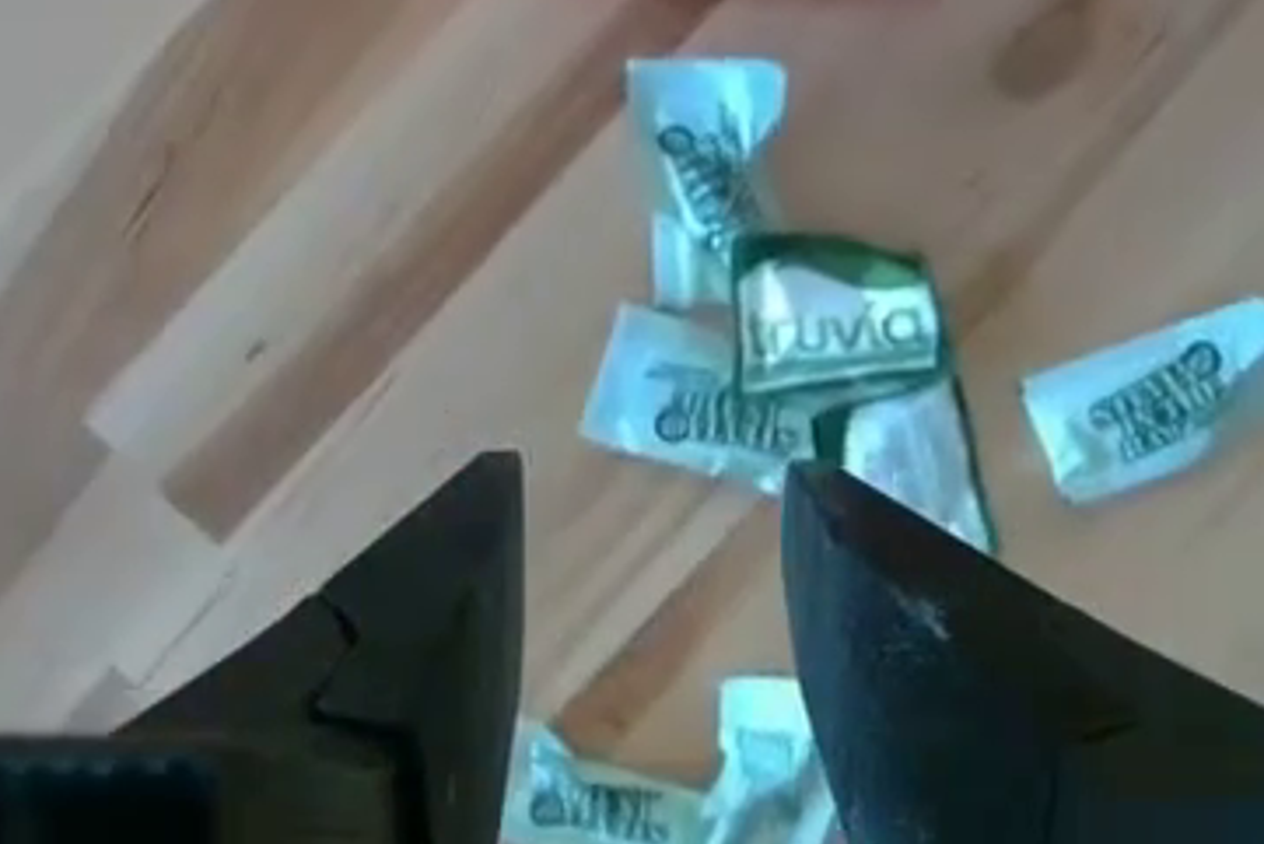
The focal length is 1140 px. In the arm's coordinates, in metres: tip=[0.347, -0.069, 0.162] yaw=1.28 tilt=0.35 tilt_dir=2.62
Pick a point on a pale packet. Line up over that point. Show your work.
Pale packet: at (670, 414)
Going straight down, the gripper lands at: (552, 398)
Gap right in the picture ≈ 0.028 m
Gap up in the picture ≈ -0.003 m
Picture right, in the arm's axes = (cos(yaw), sin(yaw)) = (cos(1.28), sin(1.28)) = (0.287, 0.958)
Picture up, in the arm's axes = (-sin(yaw), cos(yaw)) = (-0.958, 0.287)
Move = gap right * picture right + gap up * picture up = 0.028 * (0.287, 0.958) + (-0.003) * (-0.958, 0.287) = (0.011, 0.026) m
Goal = tip + move = (0.347, -0.069) + (0.011, 0.026) = (0.358, -0.043) m
Length of the move = sqrt(0.011^2 + 0.026^2) = 0.028 m
Lined up to begin with (within 0.02 m)? 0.028 >= 0.02, so no
